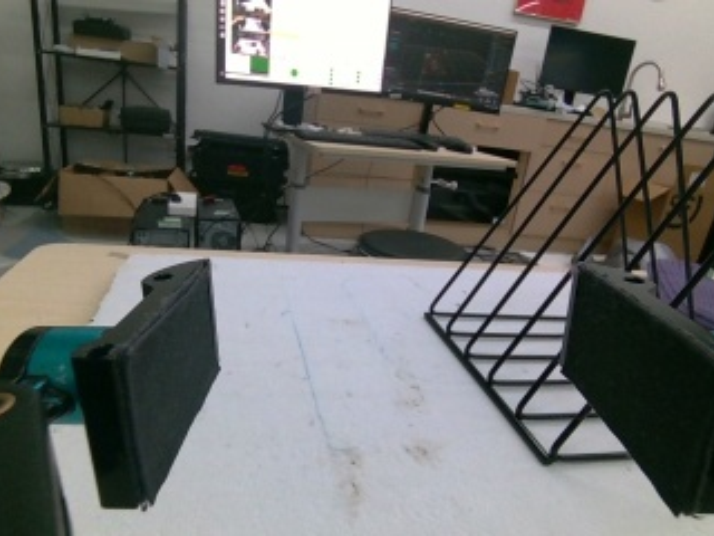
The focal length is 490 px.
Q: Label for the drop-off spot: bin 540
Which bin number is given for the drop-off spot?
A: Bin 540
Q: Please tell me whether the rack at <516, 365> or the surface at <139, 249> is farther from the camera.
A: The surface at <139, 249> is the farther one.
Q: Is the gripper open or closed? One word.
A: Open
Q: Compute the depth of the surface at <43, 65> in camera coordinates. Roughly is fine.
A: Estimated at 2.76 meters.
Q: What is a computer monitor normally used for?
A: It is used to display images and information from a computer.
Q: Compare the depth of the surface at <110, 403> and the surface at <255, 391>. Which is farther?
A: That's the surface at <255, 391>.
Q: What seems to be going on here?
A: A robot gripper is positioned over a white-covered table, near a black wire object.
